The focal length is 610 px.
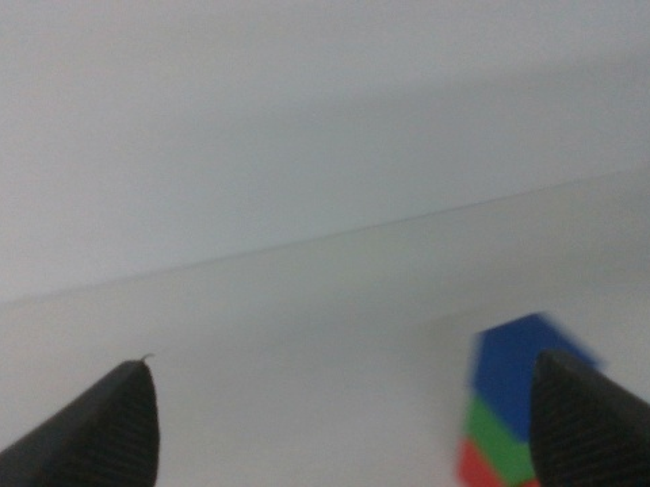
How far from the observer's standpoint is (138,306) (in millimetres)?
627

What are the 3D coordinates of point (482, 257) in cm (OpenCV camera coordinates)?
(18.2, 1.6, 71.1)

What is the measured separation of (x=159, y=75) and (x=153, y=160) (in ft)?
0.276

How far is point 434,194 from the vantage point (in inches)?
30.30

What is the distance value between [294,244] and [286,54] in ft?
0.740

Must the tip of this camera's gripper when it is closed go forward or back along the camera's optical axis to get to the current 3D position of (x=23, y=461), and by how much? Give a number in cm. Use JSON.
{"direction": "back", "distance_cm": 3.8}

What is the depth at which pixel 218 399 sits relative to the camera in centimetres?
53.4

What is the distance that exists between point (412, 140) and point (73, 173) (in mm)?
367

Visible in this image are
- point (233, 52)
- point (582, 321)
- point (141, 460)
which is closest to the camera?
point (141, 460)

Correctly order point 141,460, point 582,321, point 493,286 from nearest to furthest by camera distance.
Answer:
point 141,460 < point 582,321 < point 493,286

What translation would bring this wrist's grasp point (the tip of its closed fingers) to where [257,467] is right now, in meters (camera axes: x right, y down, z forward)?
(-0.056, 0.144, 0.360)

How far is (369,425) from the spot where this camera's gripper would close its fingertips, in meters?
0.416

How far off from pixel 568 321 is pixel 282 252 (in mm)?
315

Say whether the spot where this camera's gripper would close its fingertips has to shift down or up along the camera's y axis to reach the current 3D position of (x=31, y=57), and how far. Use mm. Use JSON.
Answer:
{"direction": "up", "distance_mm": 185}

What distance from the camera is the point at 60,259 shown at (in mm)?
615

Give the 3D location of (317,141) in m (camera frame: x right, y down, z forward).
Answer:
(-0.008, -0.110, 0.661)

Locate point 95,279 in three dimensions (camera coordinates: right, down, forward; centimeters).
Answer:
(-24.0, 3.8, 64.3)

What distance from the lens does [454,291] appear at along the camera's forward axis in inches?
26.10

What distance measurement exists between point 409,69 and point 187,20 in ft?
0.798

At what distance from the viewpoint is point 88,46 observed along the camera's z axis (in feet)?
1.705

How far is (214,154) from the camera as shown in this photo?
0.620 metres

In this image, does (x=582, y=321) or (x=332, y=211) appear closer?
(x=582, y=321)

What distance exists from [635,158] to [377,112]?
45.1cm

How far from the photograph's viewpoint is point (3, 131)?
52.6cm

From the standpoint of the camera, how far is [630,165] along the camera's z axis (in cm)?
89.8

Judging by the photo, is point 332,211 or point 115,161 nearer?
point 115,161

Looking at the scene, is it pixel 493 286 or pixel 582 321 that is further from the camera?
pixel 493 286
